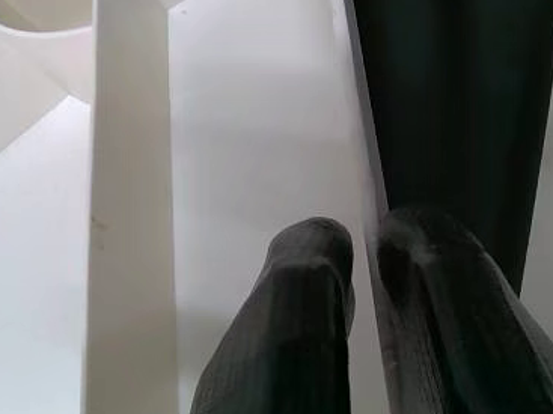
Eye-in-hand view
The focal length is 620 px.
further back: pixel (332, 243) or pixel (193, 158): Pixel (193, 158).
distance from camera to pixel (137, 145): 16.0 centimeters.
pixel (193, 158) → pixel (516, 15) length: 9.4 centimeters.
depth of pixel (104, 172): 14.4 centimeters.
pixel (244, 167) distance from viewpoint: 16.2 centimeters.
